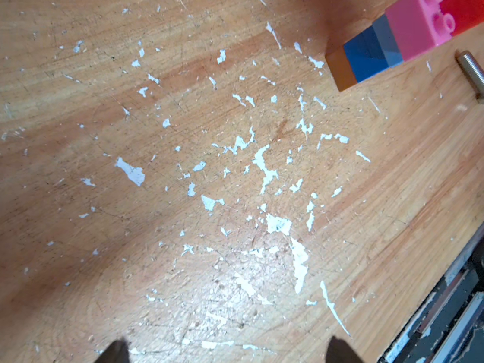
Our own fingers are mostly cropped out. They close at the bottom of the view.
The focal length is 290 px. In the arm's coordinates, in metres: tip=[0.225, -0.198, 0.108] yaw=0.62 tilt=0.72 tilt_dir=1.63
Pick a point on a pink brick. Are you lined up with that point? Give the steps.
Pink brick: pixel (422, 27)
Where the gripper would land if lowered straight down: (160, 295)
Gap right in the image ≈ 0.120 m
Gap up in the image ≈ 0.140 m
Image right, in the arm's axes = (cos(yaw), sin(yaw)) = (cos(0.62), sin(0.62)) = (0.814, 0.581)
Image up, in the arm's axes = (-sin(yaw), cos(yaw)) = (-0.581, 0.814)
Move = gap right × image right + gap up × image up = 0.120 × (0.814, 0.581) + 0.140 × (-0.581, 0.814) = (0.016, 0.184) m
New position = tip + move = (0.225, -0.198) + (0.016, 0.184) = (0.241, -0.014) m
Length of the move = √(0.016² + 0.184²) = 0.185 m
Lined up (within 0.02 m)? 0.185 ≥ 0.02, so no
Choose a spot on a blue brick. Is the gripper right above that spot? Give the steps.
Blue brick: pixel (384, 34)
Where the gripper would land if lowered straight down: (160, 295)
Gap right in the image ≈ 0.124 m
Gap up in the image ≈ 0.153 m
Image right, in the arm's axes = (cos(yaw), sin(yaw)) = (cos(0.62), sin(0.62)) = (0.814, 0.581)
Image up, in the arm's axes = (-sin(yaw), cos(yaw)) = (-0.581, 0.814)
Move = gap right × image right + gap up × image up = 0.124 × (0.814, 0.581) + 0.153 × (-0.581, 0.814) = (0.012, 0.197) m
New position = tip + move = (0.225, -0.198) + (0.012, 0.197) = (0.237, -0.001) m
Length of the move = √(0.012² + 0.197²) = 0.197 m
Lined up (within 0.02 m)? 0.197 ≥ 0.02, so no
